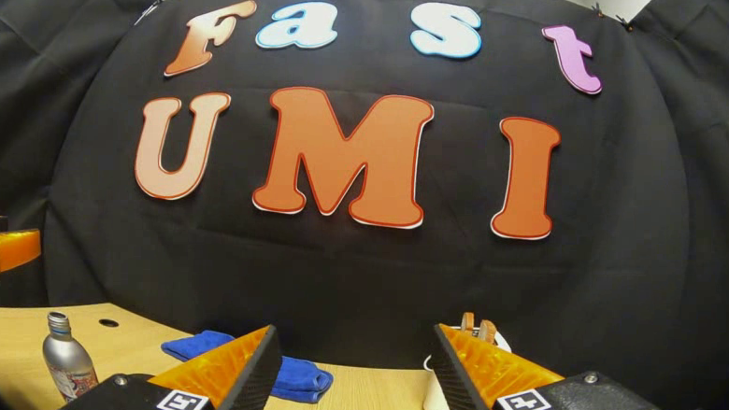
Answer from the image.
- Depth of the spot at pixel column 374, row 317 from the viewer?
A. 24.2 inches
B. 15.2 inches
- A
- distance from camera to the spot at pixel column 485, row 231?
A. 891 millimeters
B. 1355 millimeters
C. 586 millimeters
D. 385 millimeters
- C
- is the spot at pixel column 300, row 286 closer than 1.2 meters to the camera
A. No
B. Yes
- B
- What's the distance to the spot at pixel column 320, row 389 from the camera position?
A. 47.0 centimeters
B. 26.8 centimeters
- A
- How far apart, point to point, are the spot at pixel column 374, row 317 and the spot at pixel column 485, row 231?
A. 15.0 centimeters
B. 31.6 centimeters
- B
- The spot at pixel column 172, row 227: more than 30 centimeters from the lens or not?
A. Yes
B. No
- A
